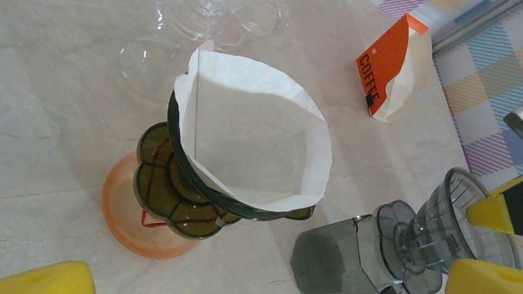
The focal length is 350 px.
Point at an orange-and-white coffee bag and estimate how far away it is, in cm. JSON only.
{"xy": [389, 68], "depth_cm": 59.6}
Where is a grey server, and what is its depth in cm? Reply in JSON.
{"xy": [339, 266], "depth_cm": 35.1}
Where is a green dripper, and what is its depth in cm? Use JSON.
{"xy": [186, 194], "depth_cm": 25.3}
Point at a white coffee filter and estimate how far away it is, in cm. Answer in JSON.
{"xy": [254, 140], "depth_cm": 24.7}
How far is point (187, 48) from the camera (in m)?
0.432
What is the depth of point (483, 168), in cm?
83.6
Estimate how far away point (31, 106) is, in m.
0.300
